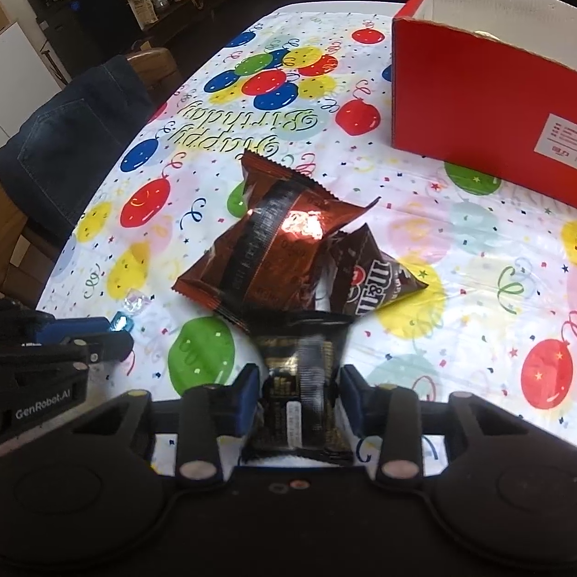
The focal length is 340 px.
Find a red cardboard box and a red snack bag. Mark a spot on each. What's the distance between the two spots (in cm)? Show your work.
Red cardboard box: pixel (512, 84), depth ≈ 14.0 cm
Red snack bag: pixel (261, 263), depth ≈ 16.2 cm
Offset across the image ≈ 17.2 cm
Depth offset = 16.2 - 14.0 = 2.2 cm
Total distance = √(offset across the image² + depth offset²) = √(17.2² + 2.2²) = 17.3 cm
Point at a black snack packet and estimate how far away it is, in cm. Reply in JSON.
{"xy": [371, 280], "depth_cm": 16.3}
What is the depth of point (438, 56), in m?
0.150
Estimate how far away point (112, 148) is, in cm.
43.2
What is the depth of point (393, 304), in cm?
18.7
